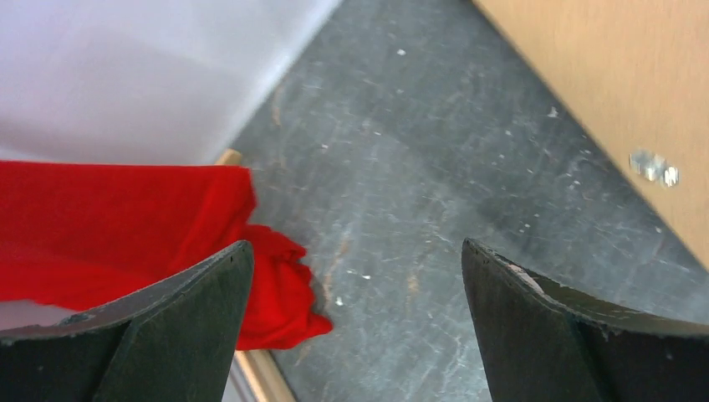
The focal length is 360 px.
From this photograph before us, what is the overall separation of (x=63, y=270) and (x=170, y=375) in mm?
191

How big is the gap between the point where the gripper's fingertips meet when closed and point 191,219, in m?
0.166

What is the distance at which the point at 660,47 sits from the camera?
0.475ft

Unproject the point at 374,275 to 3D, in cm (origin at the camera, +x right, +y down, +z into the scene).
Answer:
(1.7, 8.5, 42.3)

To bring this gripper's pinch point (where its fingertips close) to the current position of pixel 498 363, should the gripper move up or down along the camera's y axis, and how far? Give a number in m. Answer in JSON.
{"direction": "down", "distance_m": 0.030}

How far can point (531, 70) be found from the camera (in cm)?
38.4

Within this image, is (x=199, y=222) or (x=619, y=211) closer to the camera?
(x=199, y=222)

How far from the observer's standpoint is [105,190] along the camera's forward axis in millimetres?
216

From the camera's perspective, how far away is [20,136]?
43.3cm

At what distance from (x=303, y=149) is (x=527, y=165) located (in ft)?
0.962

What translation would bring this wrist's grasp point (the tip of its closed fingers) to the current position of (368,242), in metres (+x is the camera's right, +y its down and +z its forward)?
(0.012, 0.030, 0.286)

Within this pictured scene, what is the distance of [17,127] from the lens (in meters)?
0.425

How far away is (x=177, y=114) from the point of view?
1.743 feet

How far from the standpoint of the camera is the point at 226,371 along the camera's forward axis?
0.118m

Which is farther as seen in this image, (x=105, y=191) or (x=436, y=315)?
(x=436, y=315)

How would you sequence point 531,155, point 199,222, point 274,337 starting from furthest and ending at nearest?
point 274,337
point 531,155
point 199,222

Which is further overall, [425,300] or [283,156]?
[283,156]

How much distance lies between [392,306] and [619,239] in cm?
23.0

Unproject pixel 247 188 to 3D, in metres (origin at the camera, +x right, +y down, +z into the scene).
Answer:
(-0.095, -0.011, 0.304)

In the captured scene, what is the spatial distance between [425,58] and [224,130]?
341mm

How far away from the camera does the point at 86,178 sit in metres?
0.208

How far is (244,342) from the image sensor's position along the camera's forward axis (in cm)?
41.4

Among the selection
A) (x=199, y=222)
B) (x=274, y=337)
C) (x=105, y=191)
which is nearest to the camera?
(x=105, y=191)

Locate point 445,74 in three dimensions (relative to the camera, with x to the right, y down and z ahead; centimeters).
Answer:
(10.2, -15.2, 43.1)

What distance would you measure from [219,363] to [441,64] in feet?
1.359

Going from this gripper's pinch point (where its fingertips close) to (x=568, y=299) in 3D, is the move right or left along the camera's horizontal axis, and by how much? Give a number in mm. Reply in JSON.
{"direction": "right", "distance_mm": 51}

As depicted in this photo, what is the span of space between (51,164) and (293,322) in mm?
274
